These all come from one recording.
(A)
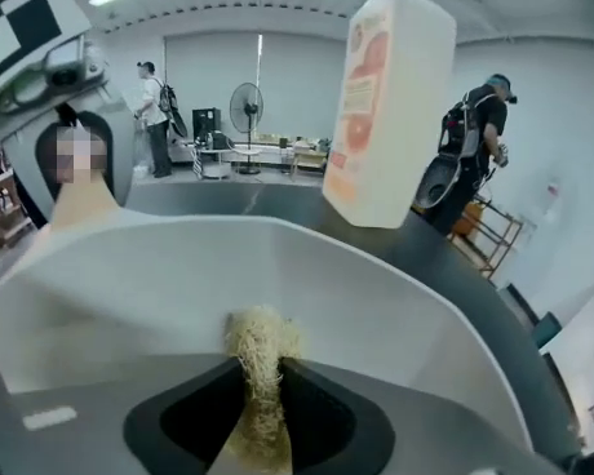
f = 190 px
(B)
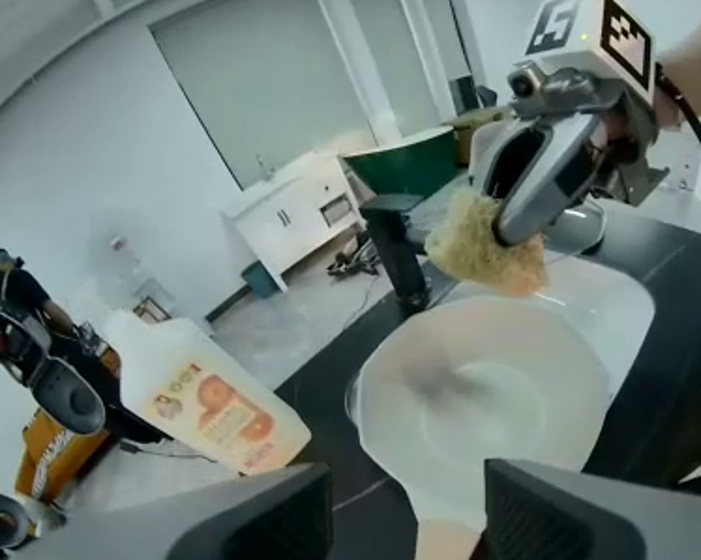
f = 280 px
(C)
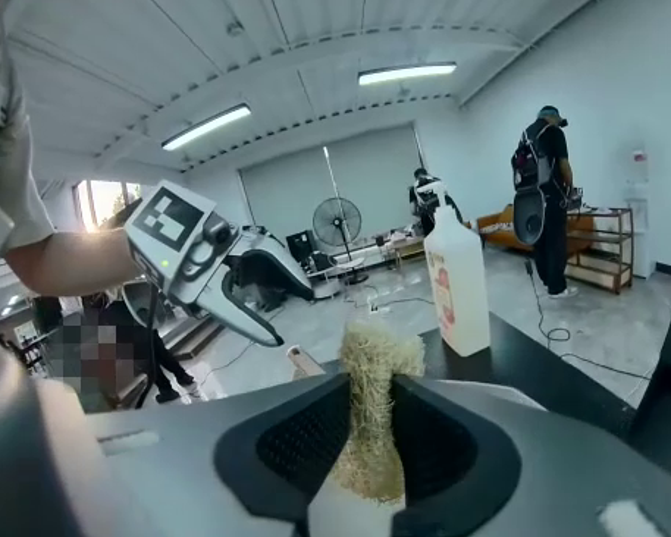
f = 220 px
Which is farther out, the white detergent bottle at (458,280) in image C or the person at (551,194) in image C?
person
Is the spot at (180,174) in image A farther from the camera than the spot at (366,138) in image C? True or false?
False
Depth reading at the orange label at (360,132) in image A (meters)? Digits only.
0.17
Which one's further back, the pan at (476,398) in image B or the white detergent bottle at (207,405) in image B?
pan
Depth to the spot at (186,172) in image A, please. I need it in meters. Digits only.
3.00
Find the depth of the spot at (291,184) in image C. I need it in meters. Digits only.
4.01
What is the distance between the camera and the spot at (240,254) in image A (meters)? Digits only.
0.11
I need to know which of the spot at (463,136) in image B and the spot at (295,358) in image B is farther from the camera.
spot at (463,136) in image B
